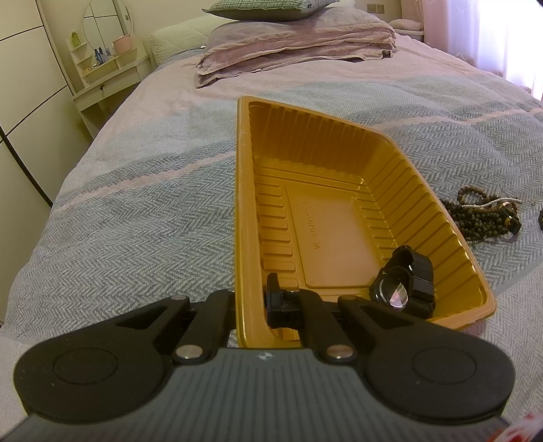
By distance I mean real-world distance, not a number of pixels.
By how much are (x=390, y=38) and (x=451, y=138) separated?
2.149ft

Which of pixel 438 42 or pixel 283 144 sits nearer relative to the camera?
pixel 283 144

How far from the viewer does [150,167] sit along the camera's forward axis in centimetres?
43.8

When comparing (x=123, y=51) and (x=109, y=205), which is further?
(x=123, y=51)

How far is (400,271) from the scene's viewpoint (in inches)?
7.20

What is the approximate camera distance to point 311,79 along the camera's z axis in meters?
0.605

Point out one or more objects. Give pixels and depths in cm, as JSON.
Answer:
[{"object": "gold tray", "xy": [242, 203], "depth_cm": 15.1}]

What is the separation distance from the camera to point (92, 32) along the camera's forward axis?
46.73 inches

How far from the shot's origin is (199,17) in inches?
51.41

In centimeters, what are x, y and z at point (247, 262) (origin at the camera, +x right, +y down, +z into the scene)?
(-1.1, 2.0, 12.3)

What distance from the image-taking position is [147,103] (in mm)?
720

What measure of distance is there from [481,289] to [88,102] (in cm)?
210.9

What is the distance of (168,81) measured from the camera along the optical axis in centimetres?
87.9

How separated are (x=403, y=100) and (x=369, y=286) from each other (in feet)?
1.389

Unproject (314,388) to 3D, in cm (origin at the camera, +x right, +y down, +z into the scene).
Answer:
(1.0, 3.7, 4.8)

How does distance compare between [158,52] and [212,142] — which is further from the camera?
[158,52]

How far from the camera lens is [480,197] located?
0.875 feet

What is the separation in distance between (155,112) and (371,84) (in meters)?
0.579
